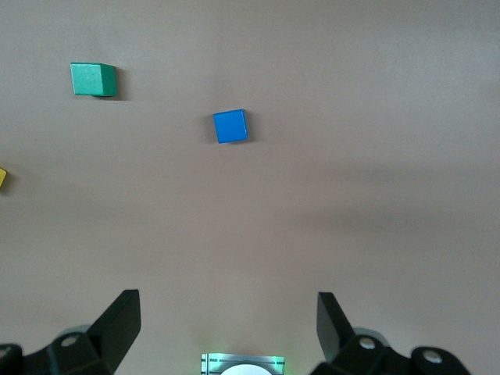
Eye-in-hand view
How far ahead along the tool axis is the blue block at (230,123) from the TCP?
A) 352mm
B) 187mm
Answer: A) 352mm
in my own camera frame should I move up or down so I'm pointing straight at the blue block at (230,123)
A) up
B) down
Answer: A) up
gripper to the blue block at (230,123): go left or go right?
A) left
B) right
Answer: A) left
